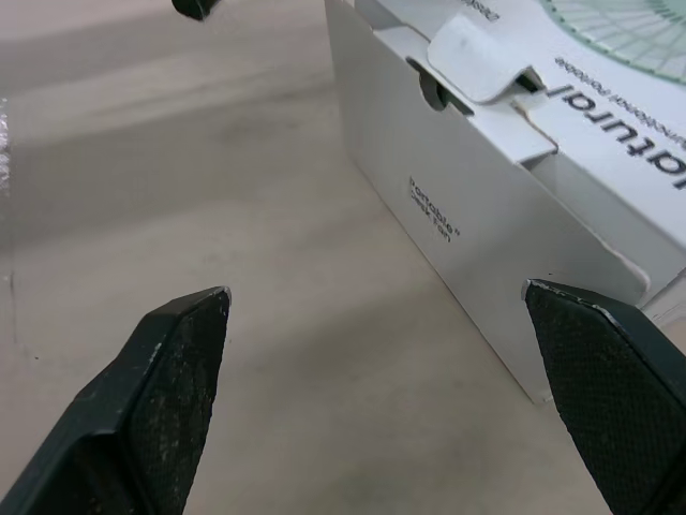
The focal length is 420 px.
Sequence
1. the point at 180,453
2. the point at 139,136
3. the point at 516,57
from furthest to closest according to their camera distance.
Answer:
the point at 139,136
the point at 516,57
the point at 180,453

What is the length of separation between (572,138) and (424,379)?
0.080m

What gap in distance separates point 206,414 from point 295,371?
50mm

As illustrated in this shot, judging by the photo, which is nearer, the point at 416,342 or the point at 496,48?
the point at 496,48

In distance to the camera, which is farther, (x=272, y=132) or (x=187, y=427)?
(x=272, y=132)

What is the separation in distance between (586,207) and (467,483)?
3.00 inches

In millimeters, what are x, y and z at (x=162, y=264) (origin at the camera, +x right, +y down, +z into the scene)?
(-69, 2, 157)

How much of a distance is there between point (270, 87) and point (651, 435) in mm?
220

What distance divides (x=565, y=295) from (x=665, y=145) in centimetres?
4.1

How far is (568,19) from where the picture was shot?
0.401 ft

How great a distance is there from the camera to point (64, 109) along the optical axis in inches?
8.40

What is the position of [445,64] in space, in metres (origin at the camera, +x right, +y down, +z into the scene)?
(0.027, -0.051, 0.110)

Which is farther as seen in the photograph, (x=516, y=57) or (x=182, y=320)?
(x=516, y=57)

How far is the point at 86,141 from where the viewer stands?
199 mm

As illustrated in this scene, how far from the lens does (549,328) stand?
9.0 cm

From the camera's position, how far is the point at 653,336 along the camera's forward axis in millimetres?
66

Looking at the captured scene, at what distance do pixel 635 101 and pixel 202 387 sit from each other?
0.118m

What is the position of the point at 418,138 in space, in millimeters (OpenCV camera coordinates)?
(23, -37, 130)

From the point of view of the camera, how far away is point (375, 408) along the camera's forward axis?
12.6cm

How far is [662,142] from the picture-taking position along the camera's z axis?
9.0cm

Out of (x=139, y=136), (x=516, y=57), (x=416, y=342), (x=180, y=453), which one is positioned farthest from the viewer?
(x=139, y=136)

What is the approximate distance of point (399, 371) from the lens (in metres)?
0.133

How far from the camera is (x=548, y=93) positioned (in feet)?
0.334
